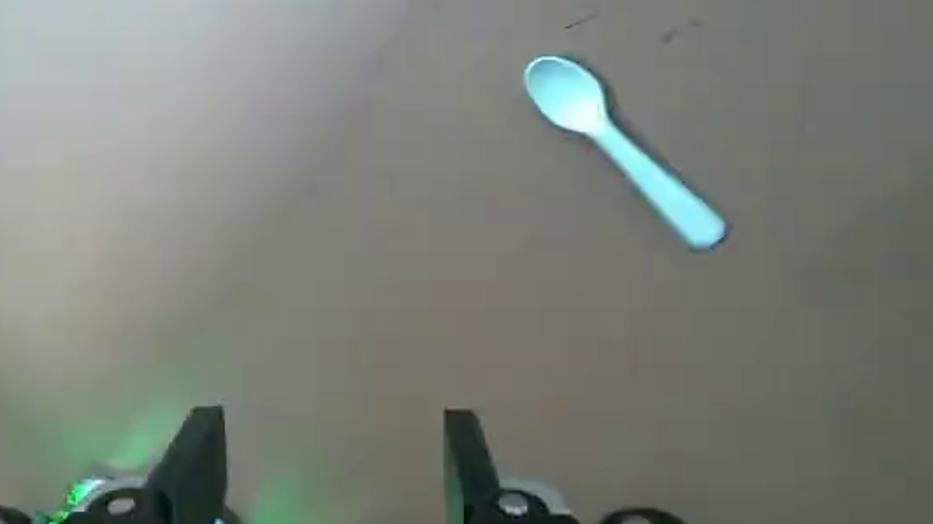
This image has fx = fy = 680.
> Find the gripper displacement, left-right and up-down in the camera view, that aligns it with the spoon at pixel (566,90). Use cm.
Right: 11.7 centimeters; up: 8.8 centimeters.
> What forward advance puts the fingertips level with the spoon at pixel (566,90)? Use cm.
Roughly 24.6 centimeters.
